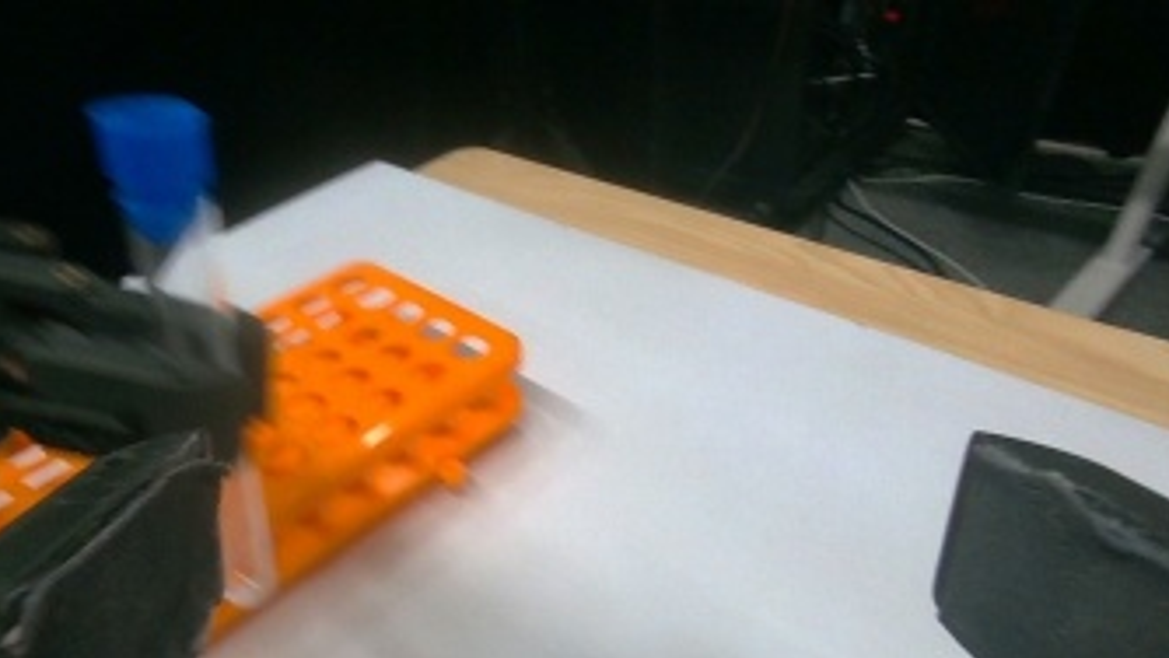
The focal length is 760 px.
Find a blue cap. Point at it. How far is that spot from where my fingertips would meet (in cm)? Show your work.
Where the fingertips would meet: at (558, 463), depth ≈ 11.2 cm
Blue cap: at (152, 134), depth ≈ 12.6 cm
Ahead = object depth − fingertip depth = 12.6 − 11.2 = 1.4 cm
Right of the fingertips ≈ -6.7 cm
Down from the fingertips ≈ -5.4 cm
Distance = √(ahead² + right² + down²) = √(1.4² + (-6.7)² + (-5.4)²) = 8.7 cm
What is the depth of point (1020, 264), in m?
1.50
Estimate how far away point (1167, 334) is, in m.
1.29
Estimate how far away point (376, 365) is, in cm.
31.9
